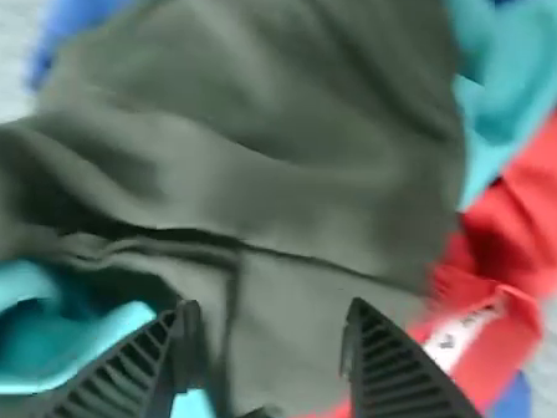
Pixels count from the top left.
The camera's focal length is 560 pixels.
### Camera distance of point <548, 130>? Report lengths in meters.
approx. 0.203 meters

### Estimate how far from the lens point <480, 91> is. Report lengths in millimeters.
approx. 195 millimeters

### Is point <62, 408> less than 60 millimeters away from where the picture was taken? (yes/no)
no

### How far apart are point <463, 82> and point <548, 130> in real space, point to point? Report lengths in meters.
approx. 0.041 meters

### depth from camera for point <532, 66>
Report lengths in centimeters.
approx. 19.8 centimeters

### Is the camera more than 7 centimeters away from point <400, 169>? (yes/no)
yes

